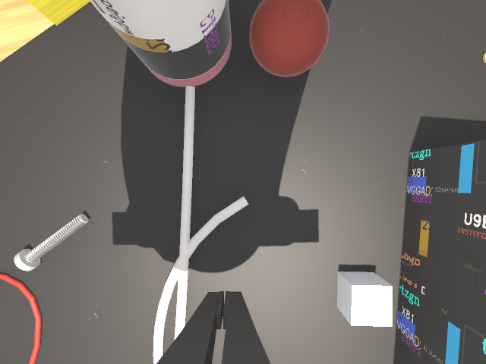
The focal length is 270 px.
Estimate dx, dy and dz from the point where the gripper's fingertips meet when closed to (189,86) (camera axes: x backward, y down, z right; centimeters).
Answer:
(-4.8, -13.0, -2.8)

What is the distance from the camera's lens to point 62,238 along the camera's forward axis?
0.625 feet

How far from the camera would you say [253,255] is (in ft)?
0.652

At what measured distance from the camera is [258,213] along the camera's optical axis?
7.82 inches

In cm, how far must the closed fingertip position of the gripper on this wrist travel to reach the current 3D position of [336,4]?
21.4

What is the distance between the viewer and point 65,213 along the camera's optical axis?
0.655 feet

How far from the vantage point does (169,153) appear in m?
0.199

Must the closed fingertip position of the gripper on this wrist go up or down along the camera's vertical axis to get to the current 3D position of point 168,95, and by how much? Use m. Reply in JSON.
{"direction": "up", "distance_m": 0.126}

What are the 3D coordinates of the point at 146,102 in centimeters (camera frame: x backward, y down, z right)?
(-19.9, -5.8, -7.1)

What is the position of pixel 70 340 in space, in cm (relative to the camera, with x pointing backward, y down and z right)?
(-20.0, 11.7, -12.8)

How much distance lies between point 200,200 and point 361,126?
13.0 cm

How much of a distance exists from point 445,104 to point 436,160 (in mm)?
59

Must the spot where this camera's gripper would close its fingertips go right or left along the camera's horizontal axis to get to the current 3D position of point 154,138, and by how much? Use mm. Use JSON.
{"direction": "left", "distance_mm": 56}

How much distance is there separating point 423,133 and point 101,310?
270 mm

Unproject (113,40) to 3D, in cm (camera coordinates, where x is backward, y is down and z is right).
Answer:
(-19.9, -10.5, -9.5)

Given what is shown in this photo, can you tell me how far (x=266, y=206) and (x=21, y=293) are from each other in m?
0.192

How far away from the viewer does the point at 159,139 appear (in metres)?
0.199

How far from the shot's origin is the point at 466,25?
0.648 ft

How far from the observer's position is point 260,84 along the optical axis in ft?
0.651

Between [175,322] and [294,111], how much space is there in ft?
0.584

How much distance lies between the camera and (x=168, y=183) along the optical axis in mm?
199

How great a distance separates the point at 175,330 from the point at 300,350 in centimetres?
9.3
